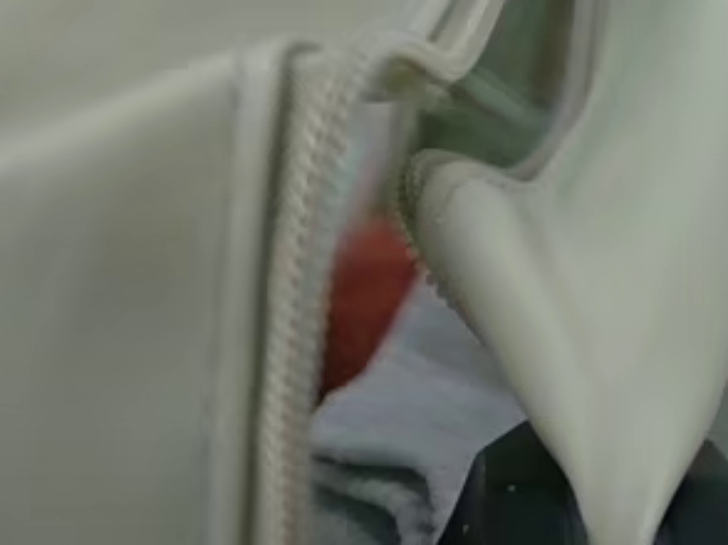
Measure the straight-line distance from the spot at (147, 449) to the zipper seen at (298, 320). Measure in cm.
roughly 1.7 cm
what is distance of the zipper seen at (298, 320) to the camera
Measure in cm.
roughly 7.2 cm
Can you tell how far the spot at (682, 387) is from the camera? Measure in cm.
roughly 7.5 cm
